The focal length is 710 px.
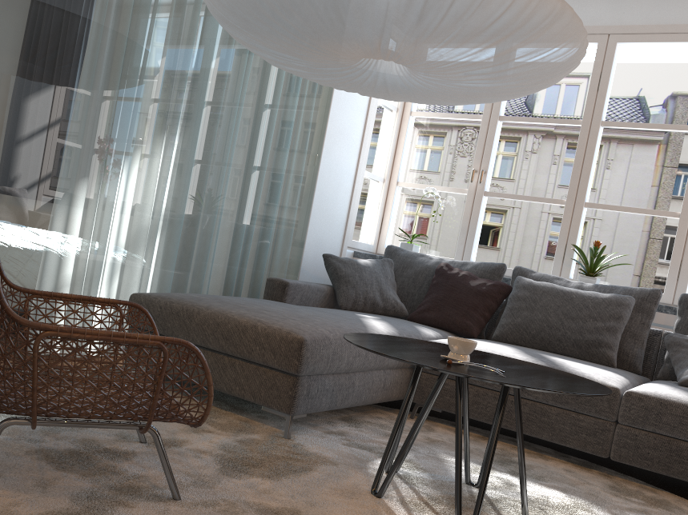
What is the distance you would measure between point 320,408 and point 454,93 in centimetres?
137

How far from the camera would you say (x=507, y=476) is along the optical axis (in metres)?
2.71

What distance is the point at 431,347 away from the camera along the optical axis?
2.44 m

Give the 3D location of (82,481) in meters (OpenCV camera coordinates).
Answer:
(-0.69, 0.59, 1.83)

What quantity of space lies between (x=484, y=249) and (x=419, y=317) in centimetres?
6055

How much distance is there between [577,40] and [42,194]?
84.0 inches

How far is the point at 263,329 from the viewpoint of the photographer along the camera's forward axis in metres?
2.74

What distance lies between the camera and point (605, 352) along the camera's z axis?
3.61m

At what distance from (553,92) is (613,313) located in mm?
61391

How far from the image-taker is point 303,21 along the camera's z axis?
2.41m

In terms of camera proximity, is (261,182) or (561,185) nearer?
(261,182)

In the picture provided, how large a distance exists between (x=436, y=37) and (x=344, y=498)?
4.85 ft

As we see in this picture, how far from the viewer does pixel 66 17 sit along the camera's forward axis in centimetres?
290

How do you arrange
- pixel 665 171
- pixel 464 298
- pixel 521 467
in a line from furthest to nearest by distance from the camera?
1. pixel 665 171
2. pixel 464 298
3. pixel 521 467

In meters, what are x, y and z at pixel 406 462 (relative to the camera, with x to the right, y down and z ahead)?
(0.23, 0.77, 2.63)

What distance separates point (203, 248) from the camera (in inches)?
149

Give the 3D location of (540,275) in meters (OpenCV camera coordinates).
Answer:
(1.15, 0.11, 4.16)

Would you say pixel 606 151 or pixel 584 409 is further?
pixel 606 151

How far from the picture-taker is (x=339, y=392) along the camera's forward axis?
9.56ft

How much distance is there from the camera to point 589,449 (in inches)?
118

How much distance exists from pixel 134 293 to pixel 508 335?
1.99m

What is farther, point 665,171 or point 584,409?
point 665,171

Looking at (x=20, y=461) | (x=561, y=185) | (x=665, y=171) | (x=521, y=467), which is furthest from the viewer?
(x=561, y=185)
